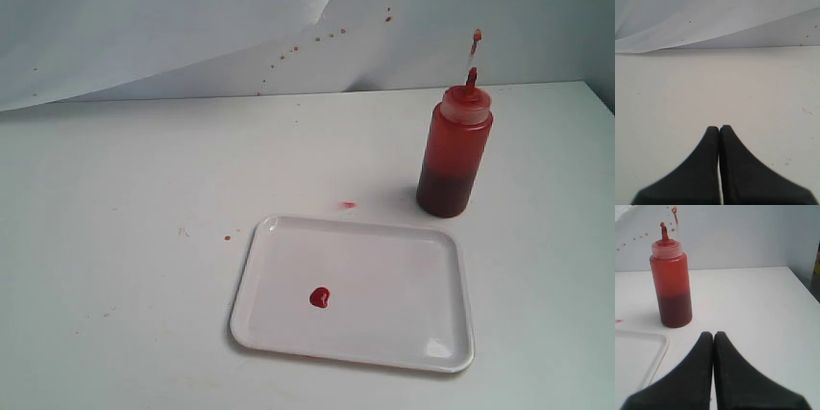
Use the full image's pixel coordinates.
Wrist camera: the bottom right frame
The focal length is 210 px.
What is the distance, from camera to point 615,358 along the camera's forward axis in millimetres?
377

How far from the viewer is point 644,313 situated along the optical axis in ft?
1.655

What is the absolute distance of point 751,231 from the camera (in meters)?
0.662

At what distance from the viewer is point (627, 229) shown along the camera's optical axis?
642mm

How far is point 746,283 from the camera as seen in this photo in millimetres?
633

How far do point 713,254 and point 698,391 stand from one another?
2.208ft

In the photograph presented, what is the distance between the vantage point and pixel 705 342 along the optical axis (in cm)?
10.2

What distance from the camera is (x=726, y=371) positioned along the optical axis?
76mm

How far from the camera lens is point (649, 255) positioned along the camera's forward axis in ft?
2.285

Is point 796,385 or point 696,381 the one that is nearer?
point 696,381

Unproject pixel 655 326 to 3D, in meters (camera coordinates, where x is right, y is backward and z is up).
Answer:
(-0.135, -0.459, -0.042)

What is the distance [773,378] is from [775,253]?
48.0cm

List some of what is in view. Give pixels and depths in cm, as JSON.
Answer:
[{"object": "bottle", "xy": [671, 281], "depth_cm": 39.5}]

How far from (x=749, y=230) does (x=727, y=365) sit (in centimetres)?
64.4

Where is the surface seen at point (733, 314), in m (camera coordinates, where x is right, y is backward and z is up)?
(0.036, -0.495, -0.016)

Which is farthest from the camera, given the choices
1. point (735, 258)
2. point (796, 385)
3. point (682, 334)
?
point (735, 258)

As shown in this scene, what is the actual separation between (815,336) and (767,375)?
0.150 m

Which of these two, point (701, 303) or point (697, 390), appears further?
point (701, 303)
